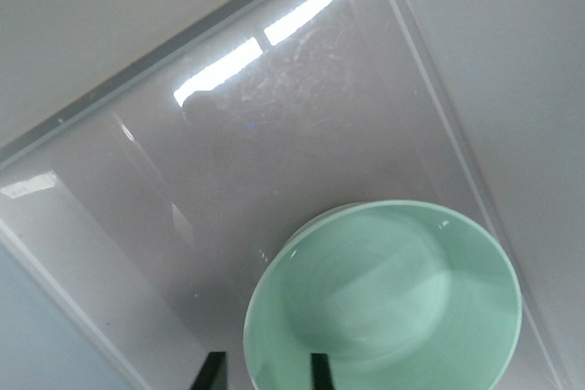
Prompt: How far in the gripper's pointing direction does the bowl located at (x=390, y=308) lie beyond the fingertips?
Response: 0.051 m

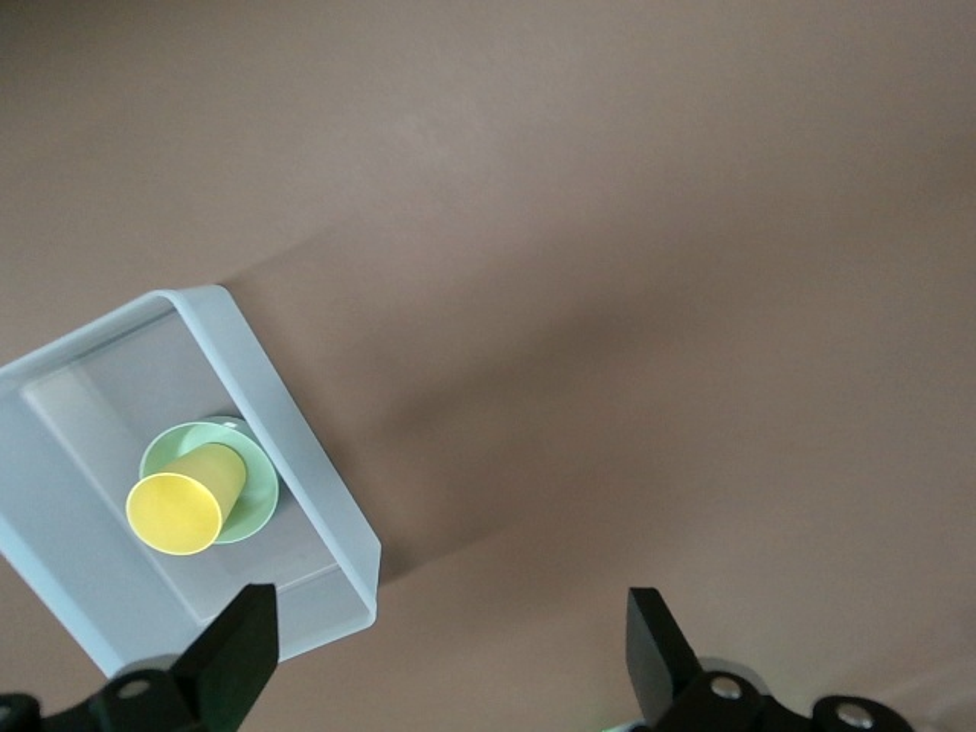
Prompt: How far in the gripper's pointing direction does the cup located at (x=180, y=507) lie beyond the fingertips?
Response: 0.303 m

